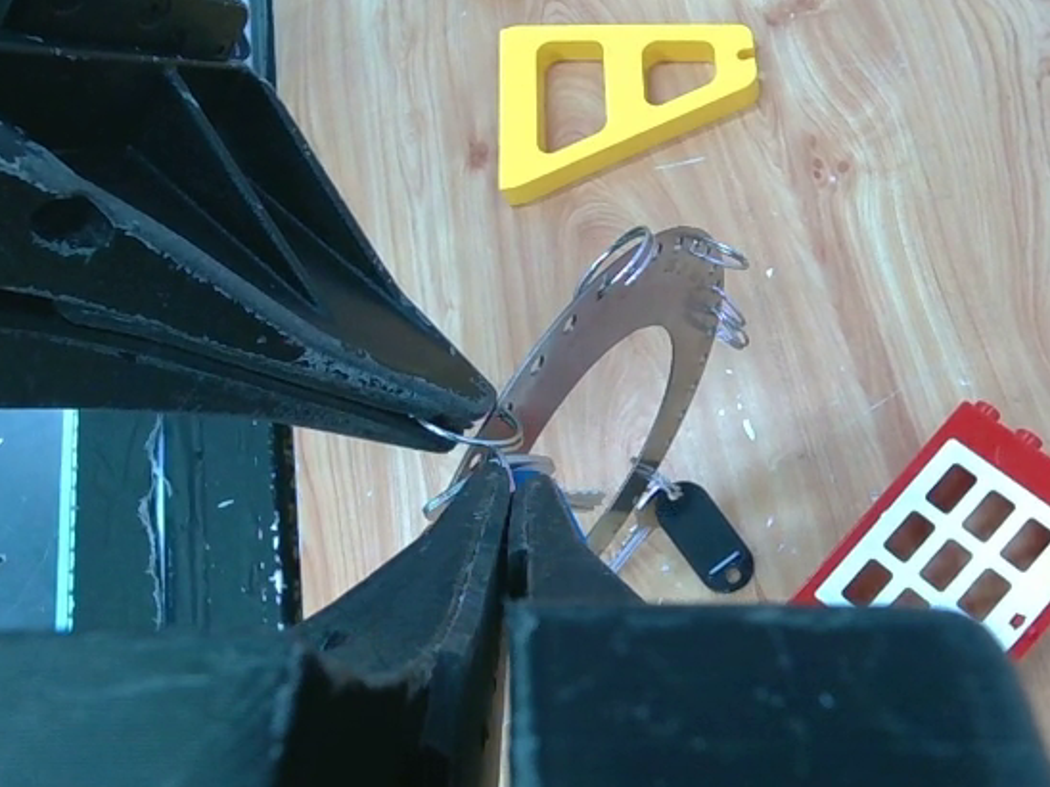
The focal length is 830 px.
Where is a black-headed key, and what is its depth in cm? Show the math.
Location: (706, 535)
Opposite edges: (669, 490), (742, 587)
Span in pixels = √((742 - 669)² + (587 - 490)²) = 121 px
Actual span ≈ 4.6 cm
Depth = focal length · actual span / span in pixels = 830 · 4.6 / 121 = 31.6 cm
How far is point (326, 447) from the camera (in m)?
0.395
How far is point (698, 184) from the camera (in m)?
0.380
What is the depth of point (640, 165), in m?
0.392
